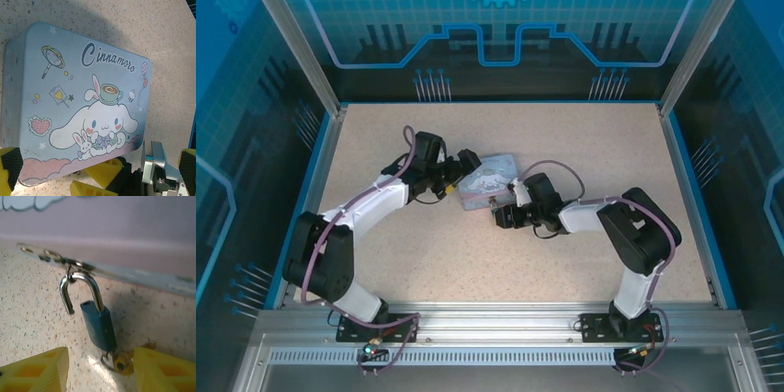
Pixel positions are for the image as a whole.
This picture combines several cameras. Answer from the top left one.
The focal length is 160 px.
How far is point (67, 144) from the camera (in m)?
0.143
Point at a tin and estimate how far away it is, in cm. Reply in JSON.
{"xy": [76, 102], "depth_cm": 14.6}
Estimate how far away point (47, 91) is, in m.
0.127
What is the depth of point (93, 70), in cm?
15.6
